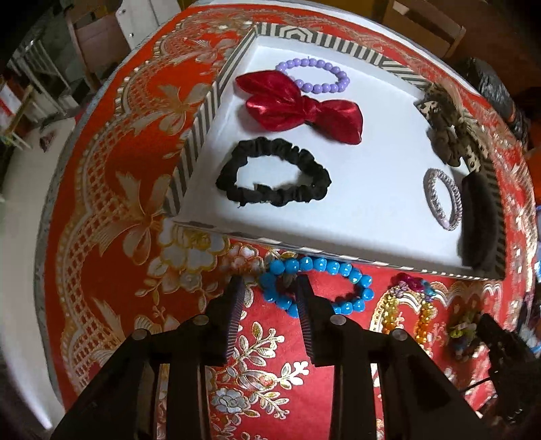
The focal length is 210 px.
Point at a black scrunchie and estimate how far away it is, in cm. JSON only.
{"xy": [258, 147], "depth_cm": 13.6}
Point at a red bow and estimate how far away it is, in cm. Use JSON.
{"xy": [277, 104], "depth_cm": 13.0}
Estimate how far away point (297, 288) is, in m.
0.114
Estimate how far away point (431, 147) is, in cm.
16.9
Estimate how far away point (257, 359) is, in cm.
11.9
